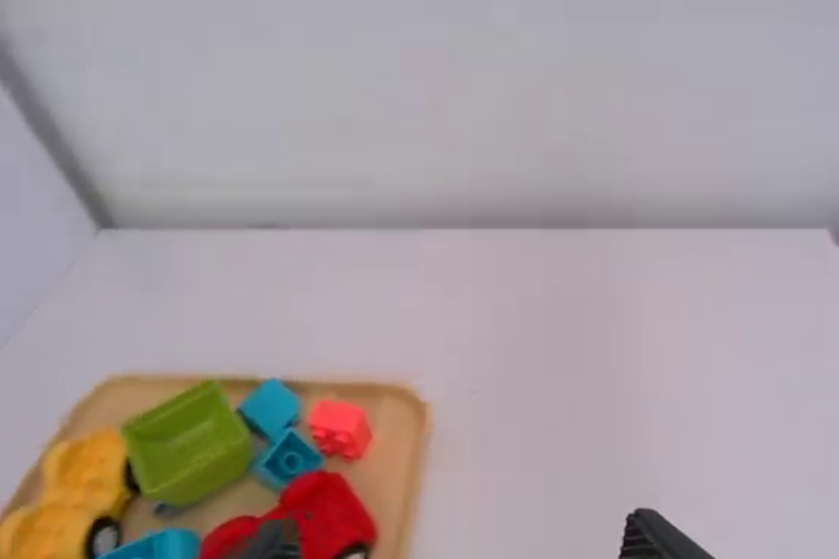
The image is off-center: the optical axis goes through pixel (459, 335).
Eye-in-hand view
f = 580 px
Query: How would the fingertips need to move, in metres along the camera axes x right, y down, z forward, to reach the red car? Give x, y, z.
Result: (-0.078, 0.063, 0.235)
